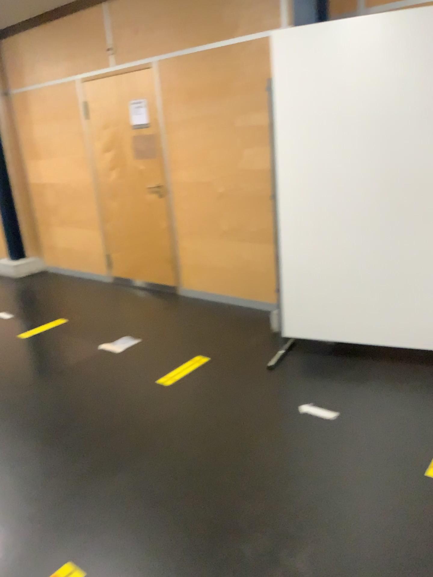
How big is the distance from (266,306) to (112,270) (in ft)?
5.73

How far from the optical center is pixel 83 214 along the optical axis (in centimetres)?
492

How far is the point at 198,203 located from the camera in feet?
13.7

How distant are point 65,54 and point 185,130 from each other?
1.58m

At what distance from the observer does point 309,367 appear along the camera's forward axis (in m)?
3.01

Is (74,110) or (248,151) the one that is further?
(74,110)

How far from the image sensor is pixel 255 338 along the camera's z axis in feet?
11.5

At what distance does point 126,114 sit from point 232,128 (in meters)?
1.07

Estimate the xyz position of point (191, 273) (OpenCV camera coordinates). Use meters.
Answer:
(-0.22, -0.09, 4.41)

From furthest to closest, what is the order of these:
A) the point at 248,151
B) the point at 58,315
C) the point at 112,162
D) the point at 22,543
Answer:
1. the point at 112,162
2. the point at 58,315
3. the point at 248,151
4. the point at 22,543

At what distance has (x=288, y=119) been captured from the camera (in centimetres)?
269

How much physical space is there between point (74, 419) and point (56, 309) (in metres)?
1.99

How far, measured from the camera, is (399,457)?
213 cm

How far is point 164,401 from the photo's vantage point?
9.02ft

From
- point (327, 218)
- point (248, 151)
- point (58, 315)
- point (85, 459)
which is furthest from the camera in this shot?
point (58, 315)

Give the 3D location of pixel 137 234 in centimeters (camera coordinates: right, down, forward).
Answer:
(-74, -45, 458)

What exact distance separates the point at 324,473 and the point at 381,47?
2.08 m

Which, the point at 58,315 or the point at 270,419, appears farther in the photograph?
the point at 58,315

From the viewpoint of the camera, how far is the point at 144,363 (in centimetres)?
324

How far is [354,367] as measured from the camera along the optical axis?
2.96 m

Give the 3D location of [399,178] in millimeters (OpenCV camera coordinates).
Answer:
(1000, -567, 2625)

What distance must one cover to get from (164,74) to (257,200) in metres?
1.35

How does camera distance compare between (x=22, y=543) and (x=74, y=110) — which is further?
(x=74, y=110)
